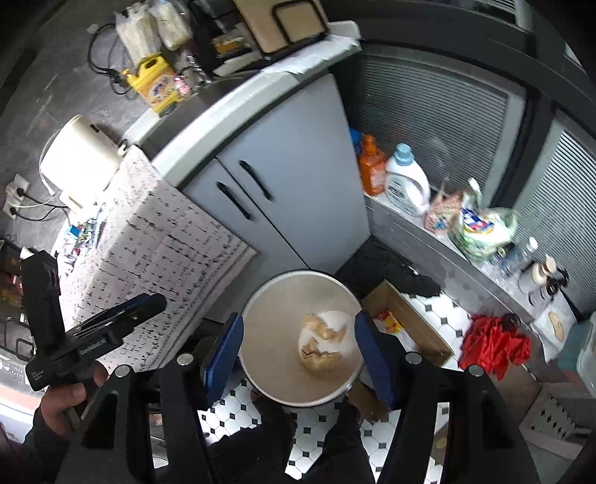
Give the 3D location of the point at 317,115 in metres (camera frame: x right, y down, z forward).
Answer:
(0.047, -0.323, 0.460)

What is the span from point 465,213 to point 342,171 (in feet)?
1.25

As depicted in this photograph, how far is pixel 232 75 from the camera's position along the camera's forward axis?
0.47 m

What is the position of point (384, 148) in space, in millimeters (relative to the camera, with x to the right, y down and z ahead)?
(299, -367, 689)

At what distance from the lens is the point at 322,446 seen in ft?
2.58

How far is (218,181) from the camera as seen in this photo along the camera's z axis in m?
0.41

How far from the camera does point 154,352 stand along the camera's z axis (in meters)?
0.48

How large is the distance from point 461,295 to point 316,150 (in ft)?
2.66

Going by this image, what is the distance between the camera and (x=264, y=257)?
637 millimetres

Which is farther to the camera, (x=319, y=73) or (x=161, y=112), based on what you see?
(x=161, y=112)

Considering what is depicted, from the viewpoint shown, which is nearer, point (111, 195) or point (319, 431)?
point (111, 195)

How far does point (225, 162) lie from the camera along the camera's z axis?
0.39 m

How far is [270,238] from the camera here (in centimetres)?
61.1

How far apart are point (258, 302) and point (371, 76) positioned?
65.3 centimetres

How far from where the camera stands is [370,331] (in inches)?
3.71

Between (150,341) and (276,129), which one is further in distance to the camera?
(150,341)

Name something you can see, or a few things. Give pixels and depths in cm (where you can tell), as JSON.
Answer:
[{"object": "open cardboard box", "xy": [405, 324]}, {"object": "red cloth", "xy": [491, 346]}, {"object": "bin", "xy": [272, 317], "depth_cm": 48.5}]

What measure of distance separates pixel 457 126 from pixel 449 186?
0.22 metres
